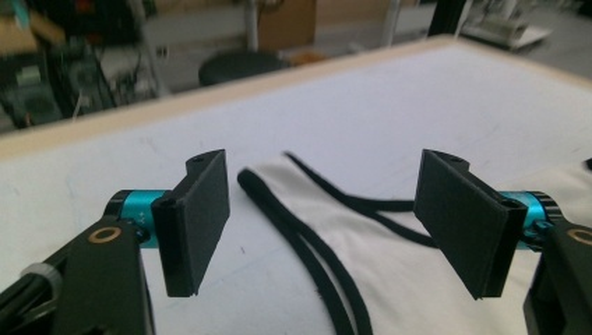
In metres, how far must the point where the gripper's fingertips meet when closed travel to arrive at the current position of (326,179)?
0.146

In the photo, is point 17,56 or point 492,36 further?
point 492,36

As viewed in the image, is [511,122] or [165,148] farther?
[511,122]

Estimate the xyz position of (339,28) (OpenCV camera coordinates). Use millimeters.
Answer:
(330, -1004, 2190)

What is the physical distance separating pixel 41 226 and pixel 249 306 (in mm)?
160

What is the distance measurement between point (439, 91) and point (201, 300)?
0.379 metres

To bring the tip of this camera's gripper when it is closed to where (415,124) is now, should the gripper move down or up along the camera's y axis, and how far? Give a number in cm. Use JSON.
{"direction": "up", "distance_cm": 5.3}

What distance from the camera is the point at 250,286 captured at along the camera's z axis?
0.182m

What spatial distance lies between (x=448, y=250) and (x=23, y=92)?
146.0cm

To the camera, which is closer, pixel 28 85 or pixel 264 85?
pixel 264 85

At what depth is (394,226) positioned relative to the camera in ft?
0.725

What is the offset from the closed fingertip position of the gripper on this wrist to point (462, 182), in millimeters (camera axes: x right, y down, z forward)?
(37, -2, -26)

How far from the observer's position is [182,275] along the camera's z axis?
7.5 cm

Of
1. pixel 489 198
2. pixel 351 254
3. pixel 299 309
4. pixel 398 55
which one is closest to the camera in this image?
pixel 489 198

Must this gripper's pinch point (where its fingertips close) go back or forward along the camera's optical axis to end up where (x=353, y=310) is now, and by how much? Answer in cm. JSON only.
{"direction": "forward", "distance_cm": 5.7}

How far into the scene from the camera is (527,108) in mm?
383

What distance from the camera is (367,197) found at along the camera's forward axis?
24.4 centimetres

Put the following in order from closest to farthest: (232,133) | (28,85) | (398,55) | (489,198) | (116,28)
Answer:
(489,198), (232,133), (398,55), (28,85), (116,28)

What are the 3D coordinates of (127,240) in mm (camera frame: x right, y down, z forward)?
(-36, 16, 64)

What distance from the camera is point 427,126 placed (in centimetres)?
33.2

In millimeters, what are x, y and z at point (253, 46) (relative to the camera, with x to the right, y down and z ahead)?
(-224, -653, 1643)

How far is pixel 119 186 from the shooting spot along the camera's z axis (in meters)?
0.242

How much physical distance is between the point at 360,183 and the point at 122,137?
23.0 centimetres

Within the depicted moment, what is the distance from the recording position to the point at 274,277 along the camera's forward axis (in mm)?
188

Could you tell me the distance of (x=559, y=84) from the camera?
440 millimetres

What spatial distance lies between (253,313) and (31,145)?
0.872 feet

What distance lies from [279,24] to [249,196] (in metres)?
1.838
